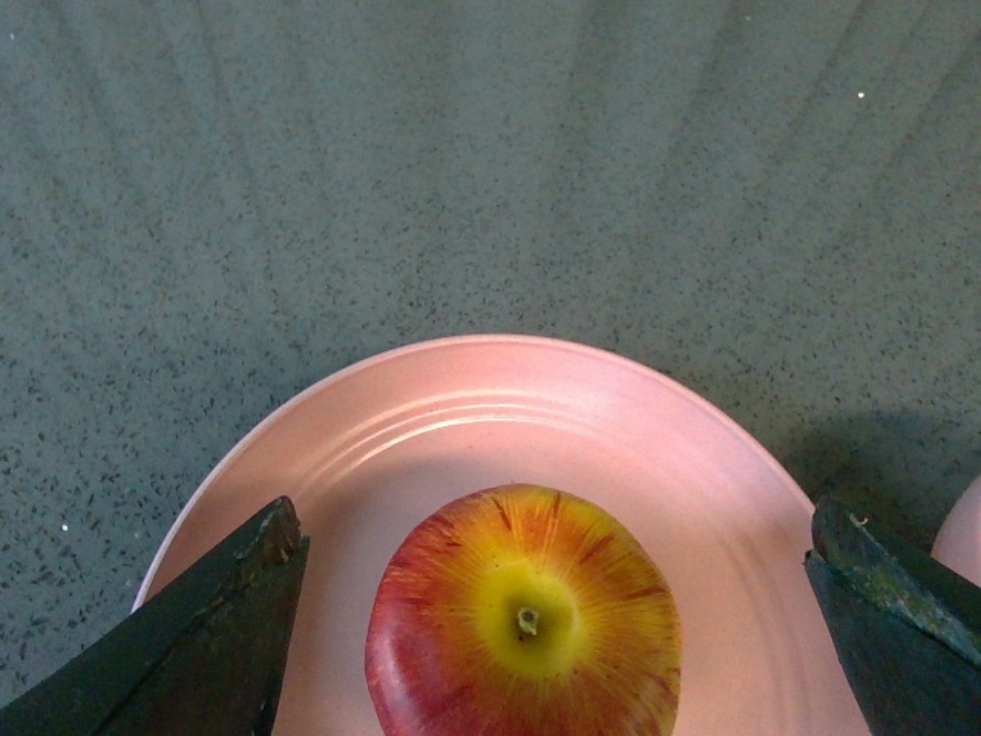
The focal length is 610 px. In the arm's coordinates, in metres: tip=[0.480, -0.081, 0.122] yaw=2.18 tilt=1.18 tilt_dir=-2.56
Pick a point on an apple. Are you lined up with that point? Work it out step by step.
Apple: pixel (523, 632)
Where the gripper would land if lowered straight down: (518, 570)
Error right in the picture ≈ 0.001 m
Error up in the picture ≈ -0.011 m
Picture right, in the arm's axes = (cos(yaw), sin(yaw)) = (cos(2.18), sin(2.18)) = (-0.572, 0.820)
Picture up, in the arm's axes = (-sin(yaw), cos(yaw)) = (-0.820, -0.572)
Move = error right × picture right + error up × picture up = 0.001 × (-0.572, 0.820) + (-0.011) × (-0.820, -0.572) = (0.008, 0.007) m
Goal = tip + move = (0.480, -0.081) + (0.008, 0.007) = (0.488, -0.074) m
Distance to move = √(0.008² + 0.007²) = 0.011 m
Lined up (within 0.02 m)? 0.011 < 0.02, so yes
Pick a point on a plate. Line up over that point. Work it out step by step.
Plate: pixel (460, 416)
Where the gripper would land if lowered straight down: (518, 570)
Error right in the picture ≈ -0.012 m
Error up in the picture ≈ 0.074 m
Picture right, in the arm's axes = (cos(yaw), sin(yaw)) = (cos(2.18), sin(2.18)) = (-0.572, 0.820)
Picture up, in the arm's axes = (-sin(yaw), cos(yaw)) = (-0.820, -0.572)
Move = error right × picture right + error up × picture up = -0.012 × (-0.572, 0.820) + 0.074 × (-0.820, -0.572) = (-0.054, -0.052) m
Goal = tip + move = (0.480, -0.081) + (-0.054, -0.052) = (0.426, -0.133) m
Distance to move = √((-0.054)² + (-0.052)²) = 0.075 m
Lined up before moving (within 0.02 m)? 0.075 ≥ 0.02, so no
